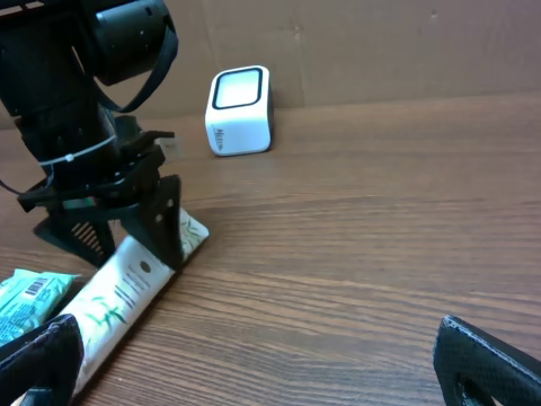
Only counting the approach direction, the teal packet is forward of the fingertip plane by 189 millimetres.
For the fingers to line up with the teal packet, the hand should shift 217 millimetres left.
